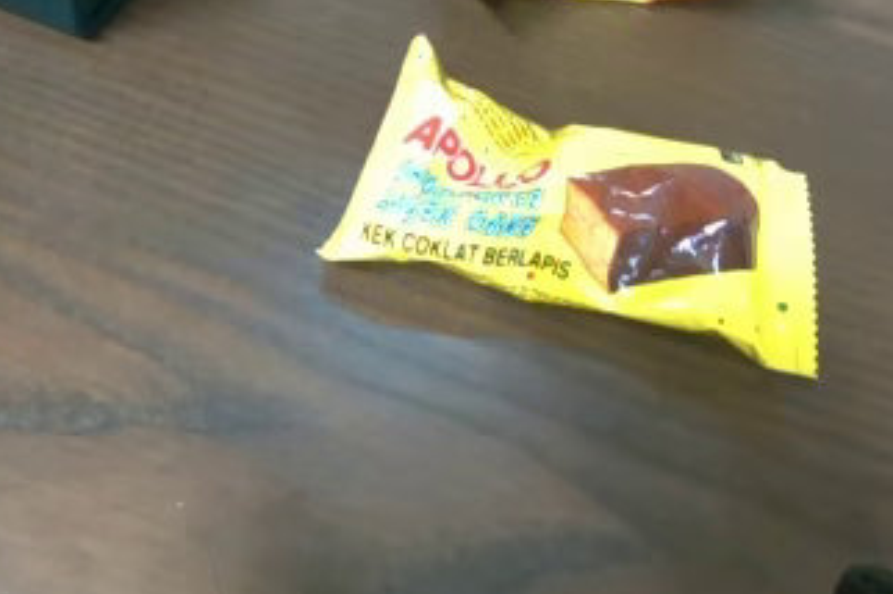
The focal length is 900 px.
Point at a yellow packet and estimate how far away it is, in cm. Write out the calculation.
Pixel: (647, 228)
Opposite edges: (373, 148), (813, 255)
Apparent size = sqrt((813 - 373)^2 + (255 - 148)^2) = 453 px
Real size ≈ 10.2 cm
Depth = focal length * real size / apparent size = 900 * 10.2 / 453 = 20.3 cm
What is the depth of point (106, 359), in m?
0.190
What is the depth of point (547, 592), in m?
0.180
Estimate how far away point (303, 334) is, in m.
0.199
